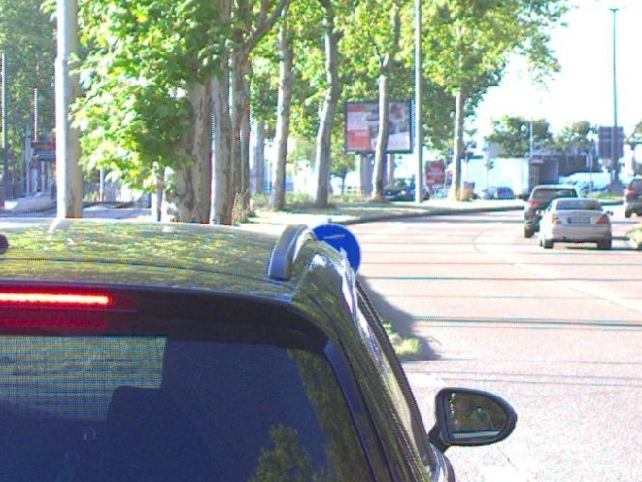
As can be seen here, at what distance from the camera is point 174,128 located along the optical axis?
134ft

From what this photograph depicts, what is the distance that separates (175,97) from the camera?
40731 mm

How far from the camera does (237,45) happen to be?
134 ft

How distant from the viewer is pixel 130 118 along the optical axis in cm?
4075

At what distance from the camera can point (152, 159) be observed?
4071 centimetres

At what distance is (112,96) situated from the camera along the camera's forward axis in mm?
40868
